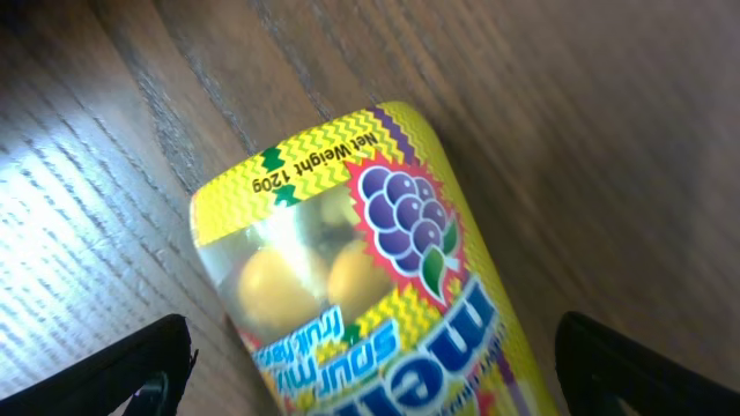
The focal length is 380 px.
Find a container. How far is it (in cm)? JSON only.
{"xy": [342, 252], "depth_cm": 6.0}
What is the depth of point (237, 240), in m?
0.063
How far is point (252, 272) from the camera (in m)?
0.063
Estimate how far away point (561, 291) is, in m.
0.130
